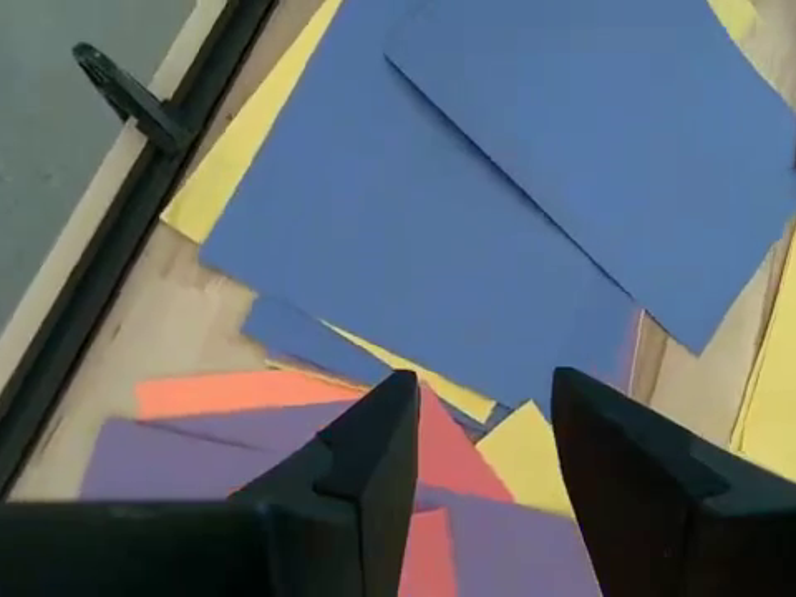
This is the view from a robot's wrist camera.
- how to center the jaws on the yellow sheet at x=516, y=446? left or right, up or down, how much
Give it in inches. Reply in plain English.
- Roughly 1.4 inches right and 5.6 inches down.
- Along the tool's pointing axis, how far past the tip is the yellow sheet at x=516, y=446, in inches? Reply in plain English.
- It's 7.4 inches.
